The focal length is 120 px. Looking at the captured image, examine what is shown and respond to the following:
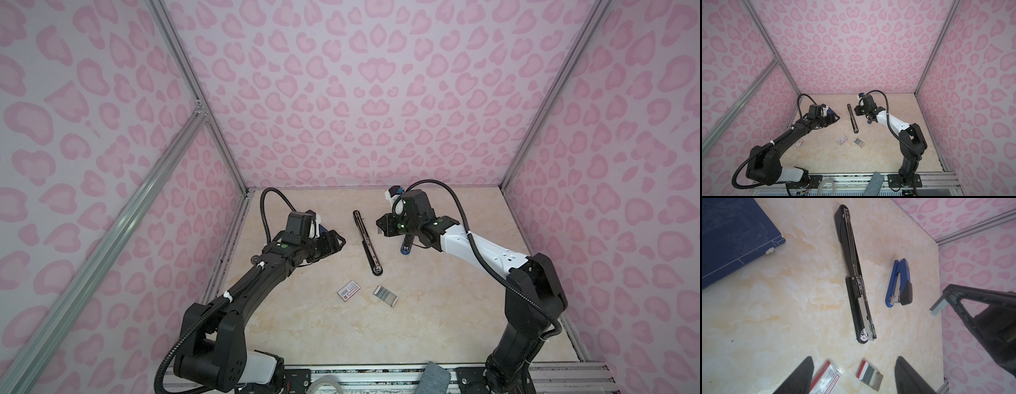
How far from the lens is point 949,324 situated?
0.675 m

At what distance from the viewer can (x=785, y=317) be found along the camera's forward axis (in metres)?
0.186

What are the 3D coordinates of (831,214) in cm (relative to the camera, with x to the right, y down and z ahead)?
(-6.0, -16.8, 25.4)

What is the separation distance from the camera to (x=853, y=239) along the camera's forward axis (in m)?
0.255

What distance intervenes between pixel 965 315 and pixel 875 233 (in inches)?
11.19

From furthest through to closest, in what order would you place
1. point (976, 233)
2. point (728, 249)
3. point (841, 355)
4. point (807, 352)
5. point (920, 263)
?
point (976, 233) > point (920, 263) > point (841, 355) > point (807, 352) > point (728, 249)

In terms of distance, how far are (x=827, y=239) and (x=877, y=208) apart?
8.46 inches

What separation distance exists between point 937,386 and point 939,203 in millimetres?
747

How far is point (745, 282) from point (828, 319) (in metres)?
0.140

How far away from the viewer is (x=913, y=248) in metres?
0.489

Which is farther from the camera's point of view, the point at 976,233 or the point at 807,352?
the point at 976,233

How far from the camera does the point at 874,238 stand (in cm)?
34.1

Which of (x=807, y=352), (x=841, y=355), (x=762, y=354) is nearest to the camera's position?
(x=762, y=354)

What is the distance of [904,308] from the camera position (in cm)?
41.9

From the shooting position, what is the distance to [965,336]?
626 millimetres

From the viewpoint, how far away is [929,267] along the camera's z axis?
587 mm

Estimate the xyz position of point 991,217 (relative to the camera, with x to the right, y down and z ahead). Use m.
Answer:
(0.593, -0.330, 0.554)

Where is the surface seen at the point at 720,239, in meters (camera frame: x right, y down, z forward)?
(-0.172, -0.065, 0.136)

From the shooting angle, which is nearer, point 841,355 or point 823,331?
point 823,331

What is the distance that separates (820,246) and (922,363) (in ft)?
1.786

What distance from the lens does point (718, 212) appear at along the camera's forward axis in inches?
5.35

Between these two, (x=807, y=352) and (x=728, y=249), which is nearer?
(x=728, y=249)

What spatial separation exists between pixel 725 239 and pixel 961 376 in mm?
967
